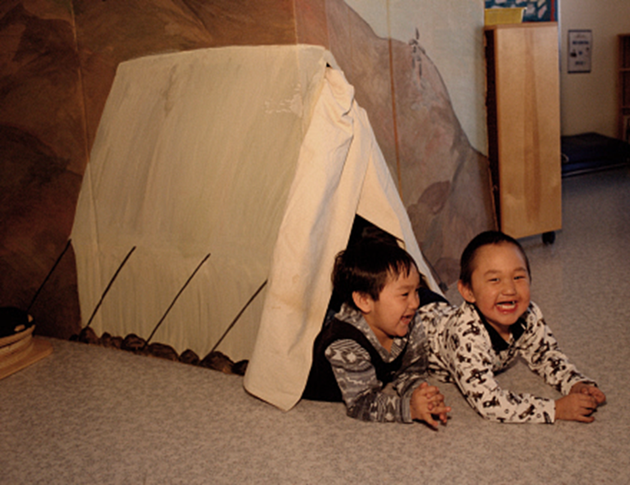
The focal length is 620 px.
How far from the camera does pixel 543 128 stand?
9.12 ft

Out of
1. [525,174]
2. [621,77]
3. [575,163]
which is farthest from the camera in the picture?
[621,77]

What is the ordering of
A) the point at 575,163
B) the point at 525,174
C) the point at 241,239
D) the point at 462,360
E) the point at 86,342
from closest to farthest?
the point at 462,360
the point at 241,239
the point at 86,342
the point at 525,174
the point at 575,163

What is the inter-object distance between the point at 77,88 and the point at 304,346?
1.22m

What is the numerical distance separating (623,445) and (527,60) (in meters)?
1.88

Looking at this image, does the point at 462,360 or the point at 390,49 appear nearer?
the point at 462,360

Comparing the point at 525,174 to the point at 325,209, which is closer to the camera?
the point at 325,209

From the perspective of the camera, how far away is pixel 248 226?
71.3 inches

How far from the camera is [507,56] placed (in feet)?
8.69

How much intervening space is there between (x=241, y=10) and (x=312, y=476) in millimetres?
1242

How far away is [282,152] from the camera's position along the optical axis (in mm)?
1728

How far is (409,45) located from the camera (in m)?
2.23

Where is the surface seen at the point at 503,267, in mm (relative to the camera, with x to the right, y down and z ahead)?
(452, 60, 1479)

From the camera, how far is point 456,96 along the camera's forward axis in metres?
2.52

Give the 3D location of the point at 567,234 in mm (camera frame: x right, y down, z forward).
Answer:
(1300, -40, 3164)

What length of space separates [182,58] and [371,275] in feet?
3.02

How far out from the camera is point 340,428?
152 centimetres

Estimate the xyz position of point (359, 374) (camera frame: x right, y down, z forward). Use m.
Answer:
(0.11, 0.33, 1.56)

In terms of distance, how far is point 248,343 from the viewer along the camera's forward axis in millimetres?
1860

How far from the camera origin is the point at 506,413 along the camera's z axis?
1.43 metres

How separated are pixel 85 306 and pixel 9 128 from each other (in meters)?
0.70

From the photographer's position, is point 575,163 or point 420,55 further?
point 575,163

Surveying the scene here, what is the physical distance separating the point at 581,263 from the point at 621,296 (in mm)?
452
